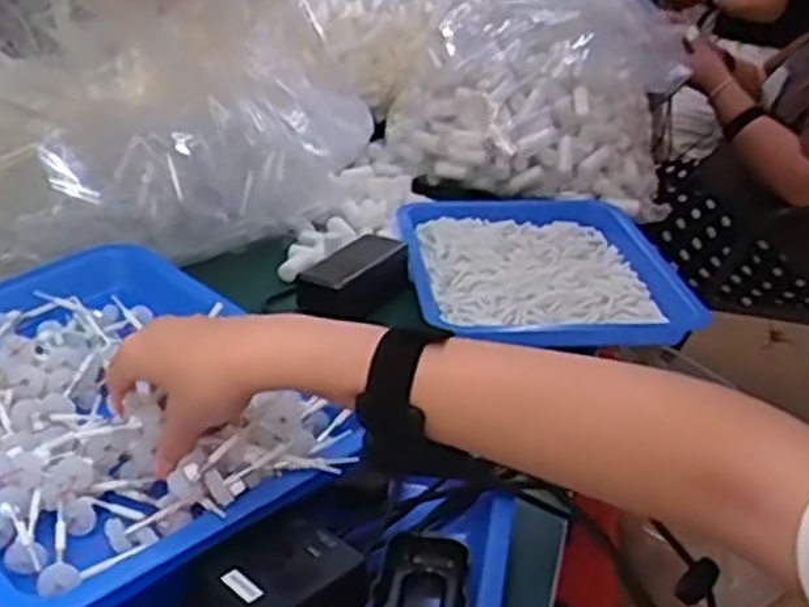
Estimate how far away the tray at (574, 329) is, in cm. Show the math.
Endpoints: (420, 314), (710, 314)
Actual size ≈ 30.9 cm
Size in the image = 710 - 420 = 290 px
Focal length ≈ 890 px
Depth = focal length * actual size / size in the image = 890 * 30.9 / 290 = 94.8 cm
